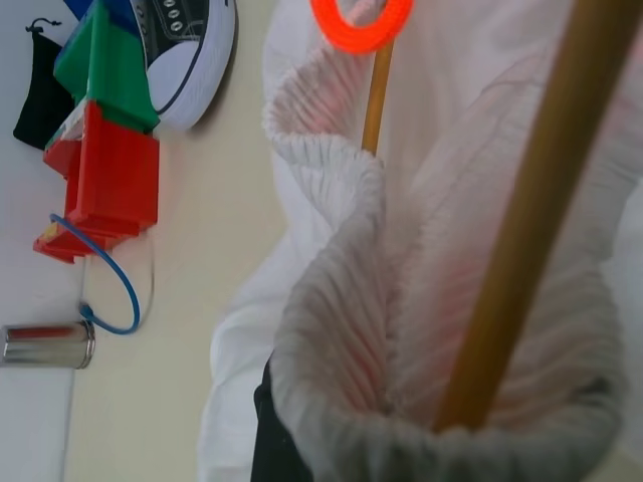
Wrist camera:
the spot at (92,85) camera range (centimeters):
38
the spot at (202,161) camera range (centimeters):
36
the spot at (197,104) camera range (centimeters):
33
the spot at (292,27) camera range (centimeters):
29
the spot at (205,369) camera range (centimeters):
29
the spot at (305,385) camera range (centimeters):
8
